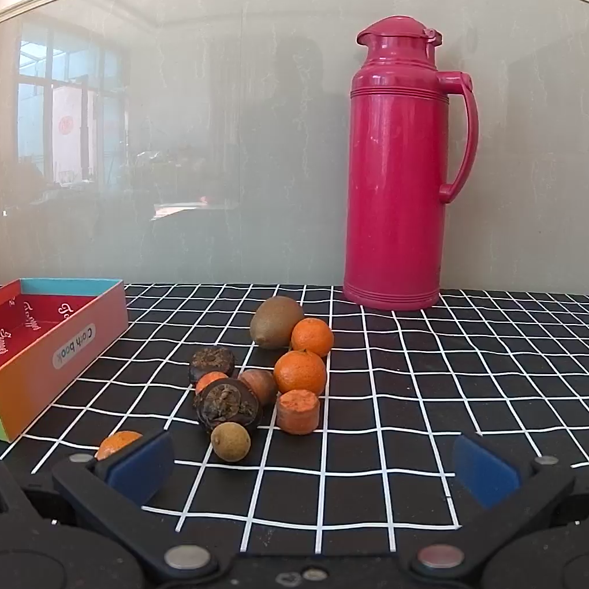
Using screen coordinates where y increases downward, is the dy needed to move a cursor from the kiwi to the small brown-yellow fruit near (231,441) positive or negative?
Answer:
Positive
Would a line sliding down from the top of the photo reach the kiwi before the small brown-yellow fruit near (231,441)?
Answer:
Yes
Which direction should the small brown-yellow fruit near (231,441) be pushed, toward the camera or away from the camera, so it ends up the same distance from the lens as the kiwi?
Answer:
Away from the camera
